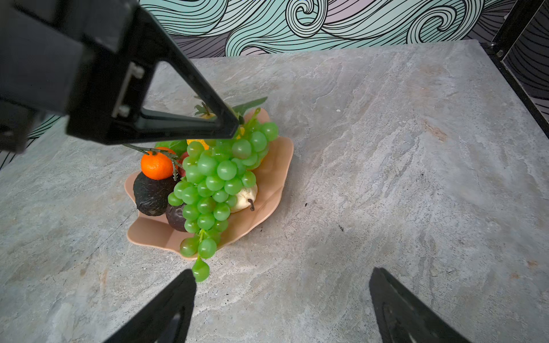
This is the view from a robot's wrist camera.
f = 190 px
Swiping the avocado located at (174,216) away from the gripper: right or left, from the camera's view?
Left.
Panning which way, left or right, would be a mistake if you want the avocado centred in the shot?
Right.
